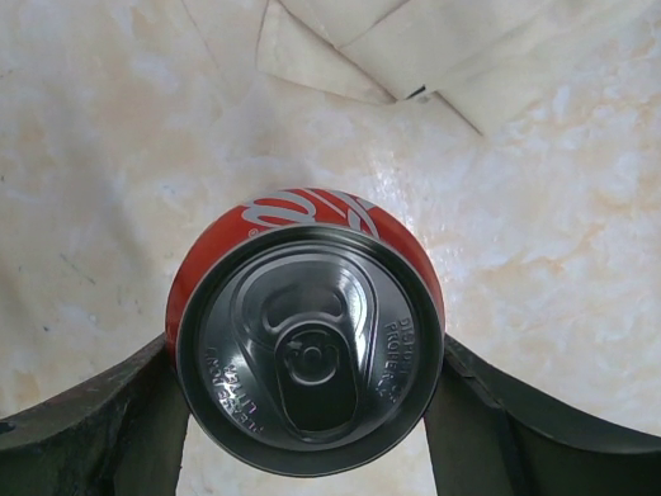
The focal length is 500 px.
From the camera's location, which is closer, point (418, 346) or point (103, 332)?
point (418, 346)

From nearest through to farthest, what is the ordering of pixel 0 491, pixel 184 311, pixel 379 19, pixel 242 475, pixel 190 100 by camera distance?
pixel 0 491 → pixel 184 311 → pixel 379 19 → pixel 190 100 → pixel 242 475

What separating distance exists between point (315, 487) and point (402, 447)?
0.06 m

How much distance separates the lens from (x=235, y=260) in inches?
3.85

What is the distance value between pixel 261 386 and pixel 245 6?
0.20m

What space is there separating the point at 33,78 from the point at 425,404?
243mm

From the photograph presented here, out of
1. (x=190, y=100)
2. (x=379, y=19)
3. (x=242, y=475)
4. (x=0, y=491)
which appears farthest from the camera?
(x=242, y=475)

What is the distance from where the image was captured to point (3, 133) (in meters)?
0.24

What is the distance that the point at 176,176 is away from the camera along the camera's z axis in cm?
25.7

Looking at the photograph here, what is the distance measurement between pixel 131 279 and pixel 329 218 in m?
0.20

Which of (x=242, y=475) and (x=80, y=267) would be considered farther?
(x=242, y=475)

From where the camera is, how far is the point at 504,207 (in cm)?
27.4

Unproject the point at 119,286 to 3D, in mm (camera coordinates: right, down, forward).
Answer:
(-113, 21, 265)

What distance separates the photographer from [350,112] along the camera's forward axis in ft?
0.84

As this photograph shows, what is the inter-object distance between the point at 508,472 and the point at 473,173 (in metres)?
0.21

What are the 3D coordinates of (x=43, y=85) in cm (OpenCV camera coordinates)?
(-14.1, -8.0, 24.3)

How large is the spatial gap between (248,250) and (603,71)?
0.25 m

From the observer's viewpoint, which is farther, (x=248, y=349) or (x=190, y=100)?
(x=190, y=100)

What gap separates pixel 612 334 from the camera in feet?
0.97

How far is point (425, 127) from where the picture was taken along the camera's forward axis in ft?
0.86

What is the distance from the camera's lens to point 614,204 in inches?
10.99

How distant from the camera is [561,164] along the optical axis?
0.892 ft

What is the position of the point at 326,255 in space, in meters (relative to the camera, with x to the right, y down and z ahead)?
(-0.001, 0.002, 0.099)
